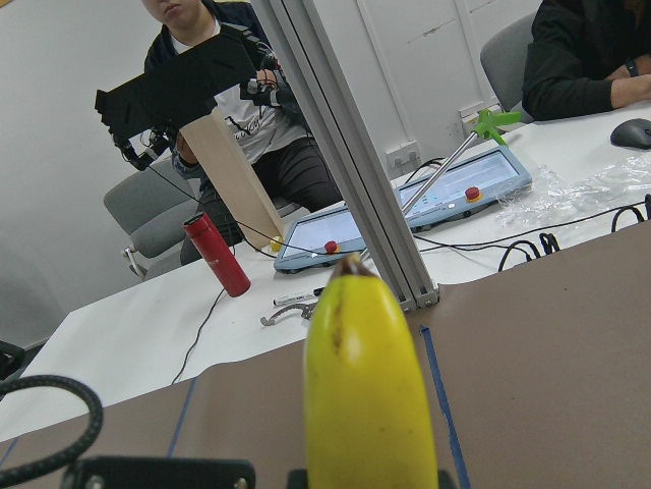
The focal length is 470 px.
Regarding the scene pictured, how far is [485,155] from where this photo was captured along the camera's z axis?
1159 mm

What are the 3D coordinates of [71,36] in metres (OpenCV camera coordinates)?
(-1.227, -0.994, 2.256)

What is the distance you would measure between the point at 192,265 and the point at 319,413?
1417 mm

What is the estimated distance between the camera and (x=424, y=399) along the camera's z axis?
5.06 inches

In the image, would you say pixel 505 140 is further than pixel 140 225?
No

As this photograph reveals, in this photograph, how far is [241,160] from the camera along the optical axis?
128.0 centimetres

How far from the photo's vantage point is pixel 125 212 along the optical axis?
2469mm

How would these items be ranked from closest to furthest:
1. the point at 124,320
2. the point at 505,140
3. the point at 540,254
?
the point at 540,254 < the point at 505,140 < the point at 124,320

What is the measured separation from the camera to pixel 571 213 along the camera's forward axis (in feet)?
2.85

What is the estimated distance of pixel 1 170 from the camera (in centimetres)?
256.8

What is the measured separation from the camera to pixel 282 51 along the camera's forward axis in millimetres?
507

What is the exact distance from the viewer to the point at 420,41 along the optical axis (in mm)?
2295

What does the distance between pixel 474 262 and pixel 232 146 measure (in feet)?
2.31

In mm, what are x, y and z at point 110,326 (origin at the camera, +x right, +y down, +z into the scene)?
(-632, 244, 1374)

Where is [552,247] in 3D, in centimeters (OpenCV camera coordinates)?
(35.3, 0.7, 73.4)

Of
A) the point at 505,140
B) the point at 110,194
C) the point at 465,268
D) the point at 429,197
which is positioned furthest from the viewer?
the point at 110,194

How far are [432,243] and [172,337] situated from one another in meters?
0.66

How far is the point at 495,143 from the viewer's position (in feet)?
3.92

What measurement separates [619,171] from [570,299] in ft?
1.55

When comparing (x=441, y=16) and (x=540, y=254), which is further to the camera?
(x=441, y=16)

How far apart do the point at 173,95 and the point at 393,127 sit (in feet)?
5.11

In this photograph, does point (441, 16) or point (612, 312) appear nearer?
point (612, 312)

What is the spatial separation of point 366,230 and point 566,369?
278mm
